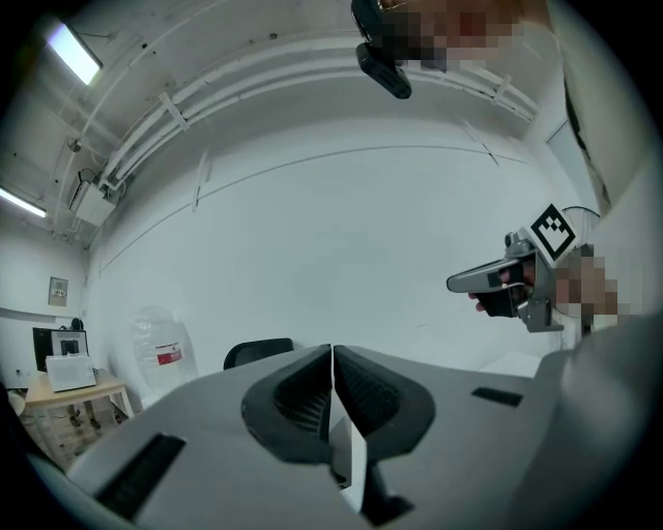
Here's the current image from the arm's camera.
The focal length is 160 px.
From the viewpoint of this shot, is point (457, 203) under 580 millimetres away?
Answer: No.
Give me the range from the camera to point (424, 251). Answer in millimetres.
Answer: 717
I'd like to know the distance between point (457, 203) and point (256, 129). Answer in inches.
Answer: 68.7
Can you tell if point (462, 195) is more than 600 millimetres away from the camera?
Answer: Yes.
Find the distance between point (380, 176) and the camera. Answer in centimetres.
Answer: 83.6
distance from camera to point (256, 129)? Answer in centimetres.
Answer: 110.4
